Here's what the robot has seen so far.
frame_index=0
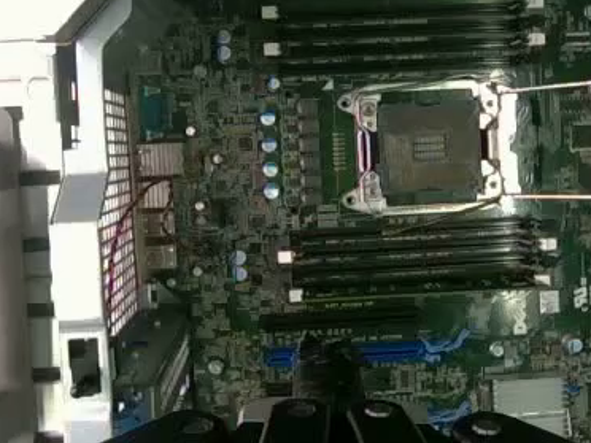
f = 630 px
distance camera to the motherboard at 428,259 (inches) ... 14
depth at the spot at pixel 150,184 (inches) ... 13
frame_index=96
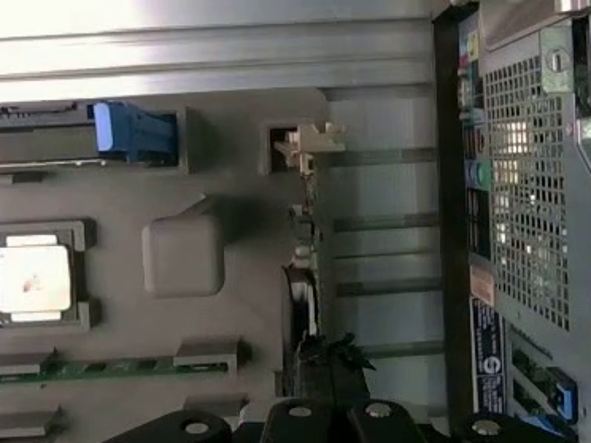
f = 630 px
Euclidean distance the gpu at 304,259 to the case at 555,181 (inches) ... 5
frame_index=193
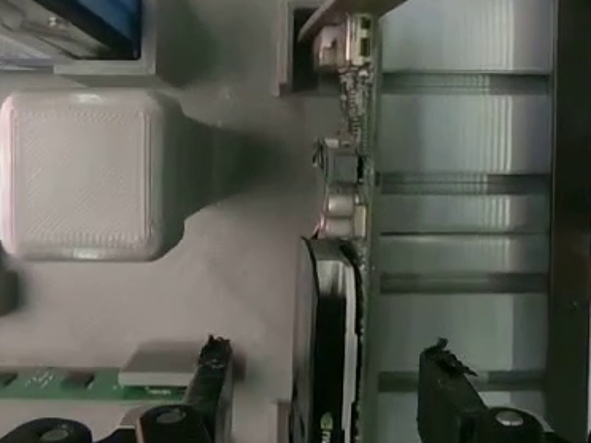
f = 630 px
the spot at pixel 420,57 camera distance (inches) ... 10
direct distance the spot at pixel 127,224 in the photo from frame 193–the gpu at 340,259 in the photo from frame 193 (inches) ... 3
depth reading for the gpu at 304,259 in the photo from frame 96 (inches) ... 12
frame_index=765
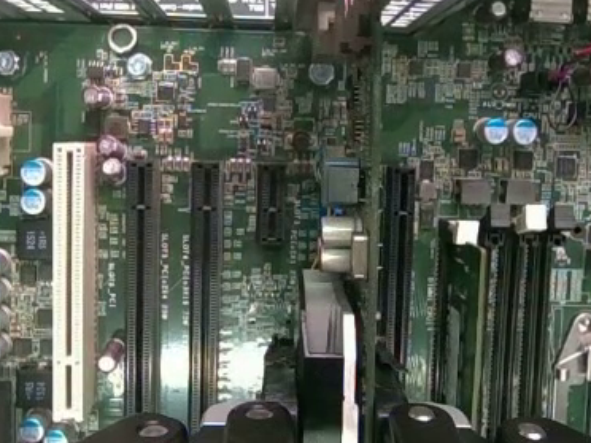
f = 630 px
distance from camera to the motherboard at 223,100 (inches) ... 8
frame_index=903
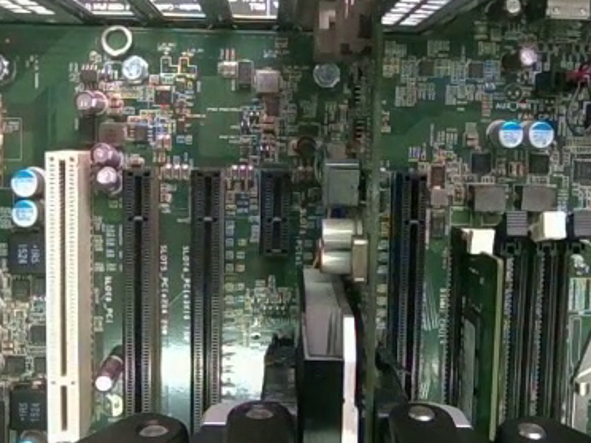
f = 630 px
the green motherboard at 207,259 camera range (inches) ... 8
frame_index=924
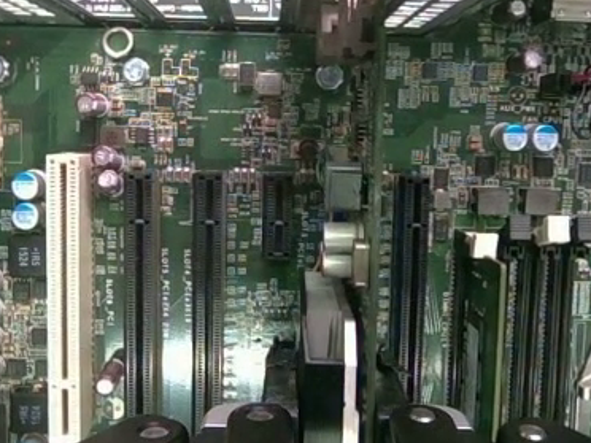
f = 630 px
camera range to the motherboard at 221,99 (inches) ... 7
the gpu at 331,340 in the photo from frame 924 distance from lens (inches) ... 5
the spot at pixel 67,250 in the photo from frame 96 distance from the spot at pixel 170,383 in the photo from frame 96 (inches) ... 4
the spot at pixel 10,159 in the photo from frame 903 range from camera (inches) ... 7
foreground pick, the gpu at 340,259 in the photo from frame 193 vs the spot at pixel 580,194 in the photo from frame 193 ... gpu at 340,259 in the photo from frame 193
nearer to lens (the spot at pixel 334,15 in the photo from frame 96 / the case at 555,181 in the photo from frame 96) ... case at 555,181 in the photo from frame 96
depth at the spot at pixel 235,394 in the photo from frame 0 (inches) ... 15
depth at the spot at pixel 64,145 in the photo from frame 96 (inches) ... 9
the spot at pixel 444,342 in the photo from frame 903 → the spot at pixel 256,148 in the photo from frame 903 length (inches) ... 3
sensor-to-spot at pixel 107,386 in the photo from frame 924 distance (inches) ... 8
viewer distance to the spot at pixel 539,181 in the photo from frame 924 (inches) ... 8
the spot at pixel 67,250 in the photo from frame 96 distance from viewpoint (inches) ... 14
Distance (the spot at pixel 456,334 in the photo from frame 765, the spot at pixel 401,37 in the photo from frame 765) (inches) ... 4
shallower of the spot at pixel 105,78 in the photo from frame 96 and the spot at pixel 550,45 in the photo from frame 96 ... spot at pixel 550,45 in the photo from frame 96
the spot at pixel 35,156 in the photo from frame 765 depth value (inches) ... 8
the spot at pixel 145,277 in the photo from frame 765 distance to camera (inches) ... 8
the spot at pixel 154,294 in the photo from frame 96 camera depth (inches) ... 9
